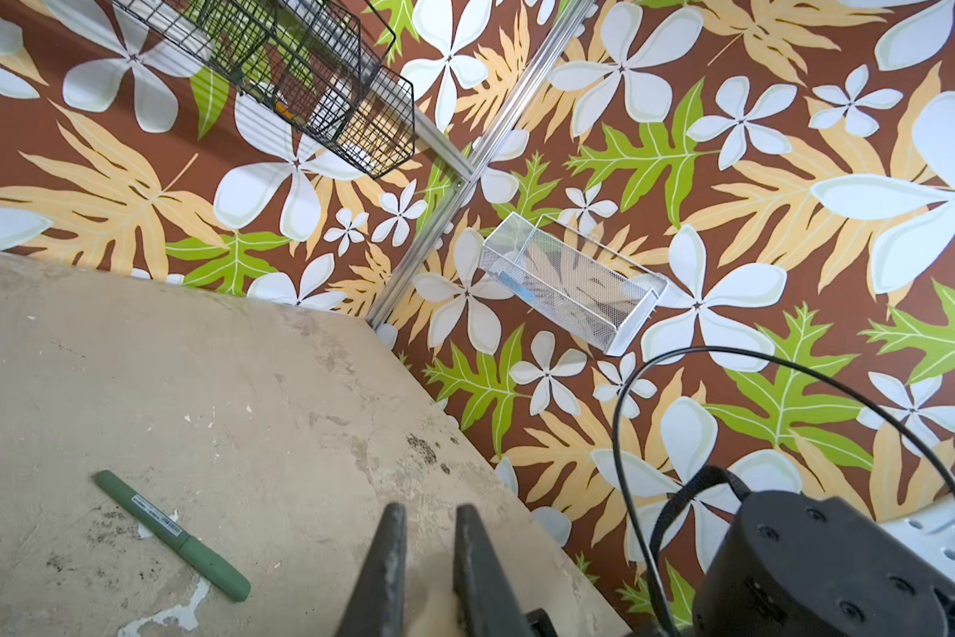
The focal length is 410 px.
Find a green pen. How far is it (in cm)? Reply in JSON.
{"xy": [200, 557], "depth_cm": 29.9}
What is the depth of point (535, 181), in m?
0.846
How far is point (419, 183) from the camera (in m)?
0.845
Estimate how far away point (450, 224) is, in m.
0.941
